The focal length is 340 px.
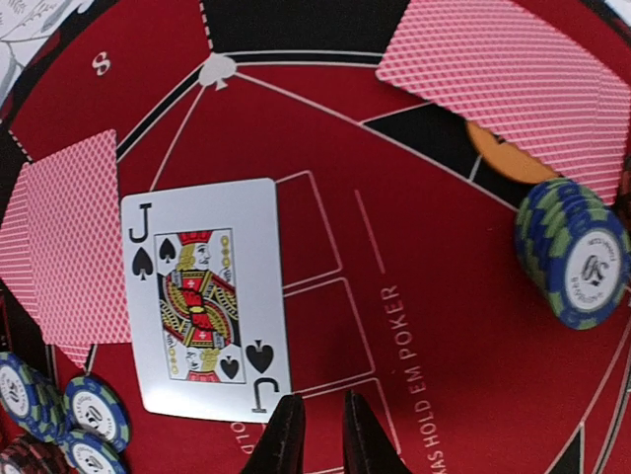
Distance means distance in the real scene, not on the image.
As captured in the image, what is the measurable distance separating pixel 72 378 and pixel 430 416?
0.155 metres

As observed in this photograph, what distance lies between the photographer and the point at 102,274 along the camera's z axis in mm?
117

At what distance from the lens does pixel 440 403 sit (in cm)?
10.5

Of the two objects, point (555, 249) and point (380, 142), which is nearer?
point (555, 249)

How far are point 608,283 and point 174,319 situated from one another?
15.3 cm

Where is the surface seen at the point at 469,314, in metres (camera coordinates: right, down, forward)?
(0.052, 0.027, 0.105)

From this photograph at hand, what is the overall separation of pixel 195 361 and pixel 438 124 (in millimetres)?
121

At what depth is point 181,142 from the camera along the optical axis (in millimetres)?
115

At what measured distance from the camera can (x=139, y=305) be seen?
115 mm

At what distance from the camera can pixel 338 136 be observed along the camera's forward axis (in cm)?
11.0

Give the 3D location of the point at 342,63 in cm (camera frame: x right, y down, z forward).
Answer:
(0.9, -6.2, 11.1)

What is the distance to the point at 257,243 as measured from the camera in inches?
4.39

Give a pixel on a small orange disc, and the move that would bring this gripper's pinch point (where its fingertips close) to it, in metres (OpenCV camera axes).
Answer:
(503,158), offset (0.063, -0.079, 0.009)

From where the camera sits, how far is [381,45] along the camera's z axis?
0.110 metres

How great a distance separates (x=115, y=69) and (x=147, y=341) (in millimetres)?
118

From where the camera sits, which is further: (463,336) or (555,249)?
(463,336)

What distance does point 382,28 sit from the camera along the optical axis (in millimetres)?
110
